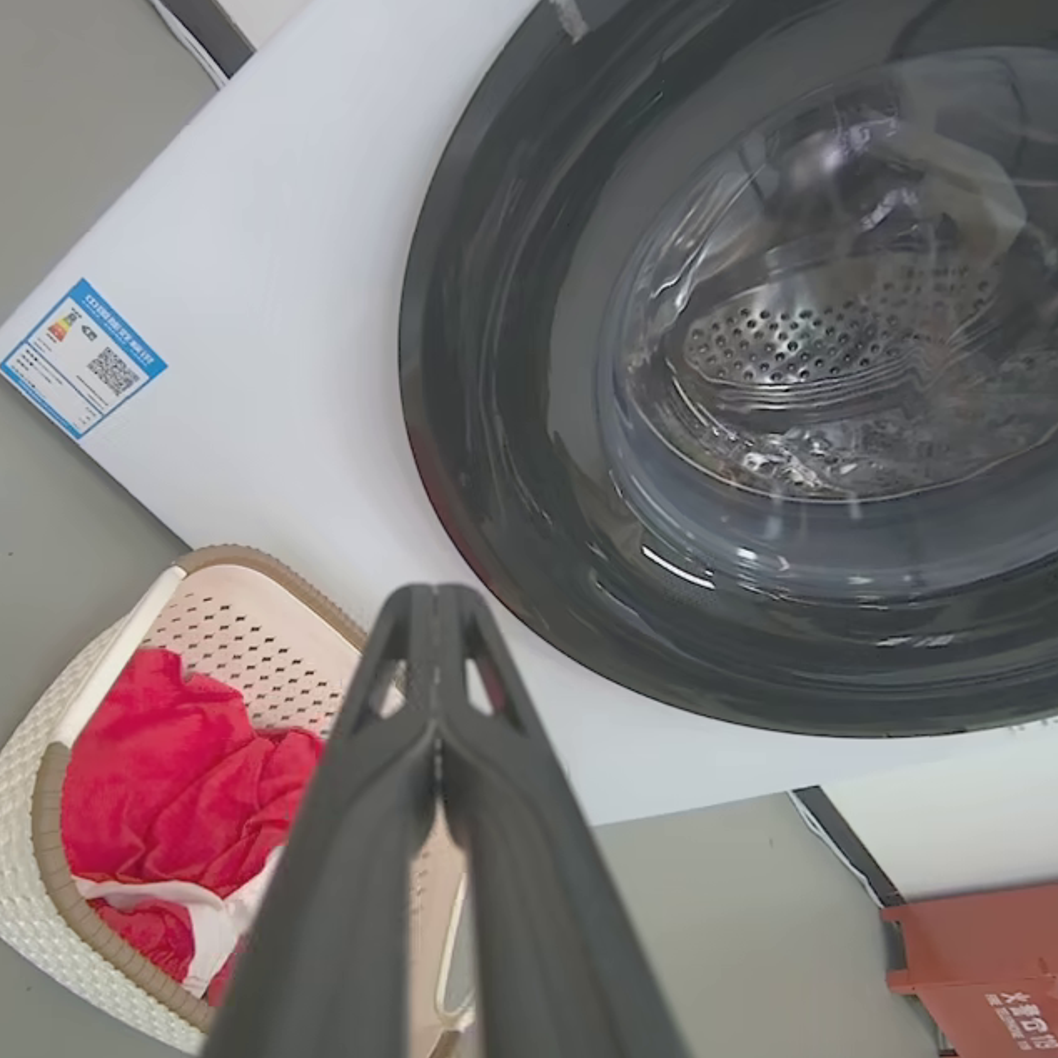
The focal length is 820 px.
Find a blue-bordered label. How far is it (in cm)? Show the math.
Position in the image: (82, 364)
Edges: (40, 322), (121, 403)
Size in pixels = √((121 − 40)² + (403 − 322)²) = 115 px
Real size ≈ 6.8 cm
Distance from the camera = focal length × real size / size in pixels = 820 × 6.8 / 115 = 48.5 cm
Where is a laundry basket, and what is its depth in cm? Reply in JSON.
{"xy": [229, 609], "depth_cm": 52.4}
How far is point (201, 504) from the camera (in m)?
0.565
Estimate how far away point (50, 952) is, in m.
0.403
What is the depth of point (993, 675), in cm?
47.7
